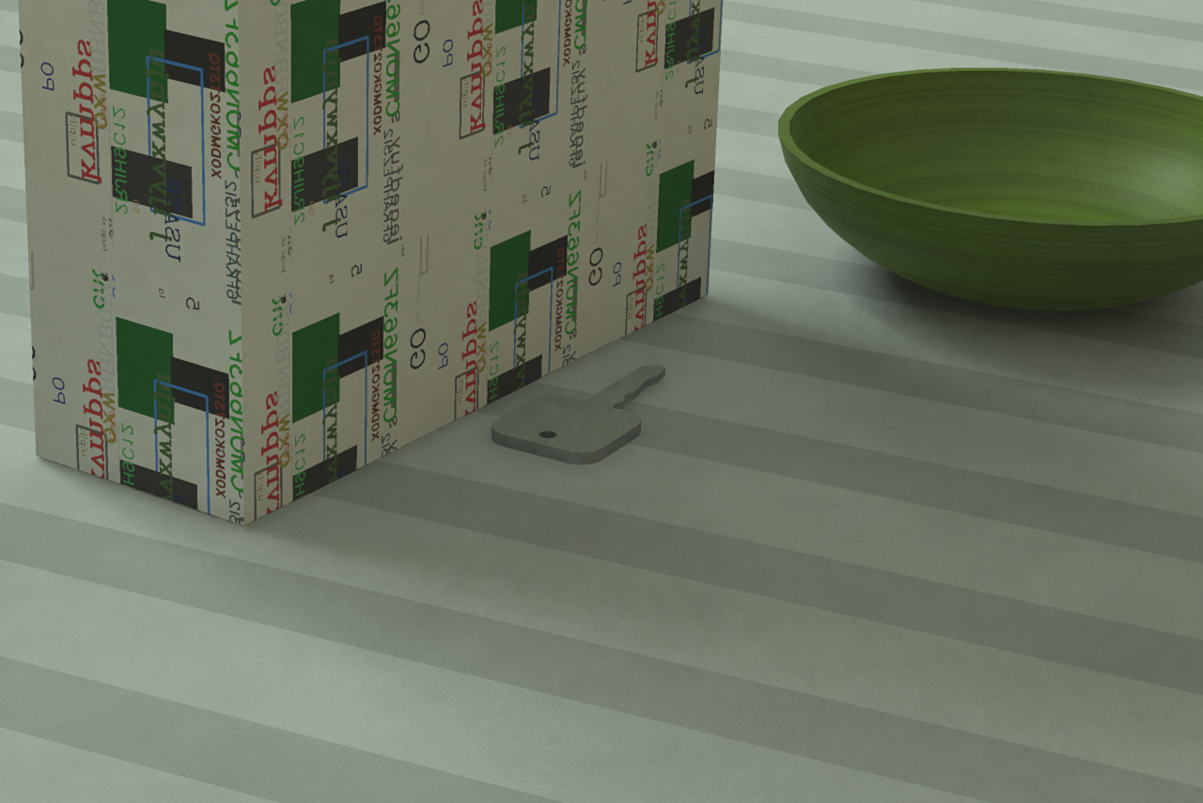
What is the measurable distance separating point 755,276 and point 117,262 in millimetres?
210

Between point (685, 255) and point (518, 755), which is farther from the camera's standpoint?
point (685, 255)

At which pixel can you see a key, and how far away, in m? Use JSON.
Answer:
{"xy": [577, 421], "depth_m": 0.683}

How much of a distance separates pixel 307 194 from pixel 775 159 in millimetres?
282

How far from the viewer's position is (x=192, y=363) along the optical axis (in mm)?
624

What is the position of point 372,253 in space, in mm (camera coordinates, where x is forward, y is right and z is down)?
(645, -49, -31)

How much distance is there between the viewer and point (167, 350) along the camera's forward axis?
62.7cm

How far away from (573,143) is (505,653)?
0.161 meters

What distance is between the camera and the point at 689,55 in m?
0.734

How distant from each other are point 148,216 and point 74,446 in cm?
6.1

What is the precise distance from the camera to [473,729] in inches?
21.77

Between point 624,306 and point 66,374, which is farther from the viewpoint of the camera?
point 624,306

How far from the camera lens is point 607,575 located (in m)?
0.615

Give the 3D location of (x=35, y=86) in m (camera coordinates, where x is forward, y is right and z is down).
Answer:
(0.626, -0.117, -0.065)

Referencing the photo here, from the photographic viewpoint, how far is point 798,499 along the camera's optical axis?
654 mm

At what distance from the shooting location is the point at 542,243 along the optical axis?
699mm

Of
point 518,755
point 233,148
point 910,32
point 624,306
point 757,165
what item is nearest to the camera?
point 518,755

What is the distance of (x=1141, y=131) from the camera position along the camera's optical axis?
83.3 cm
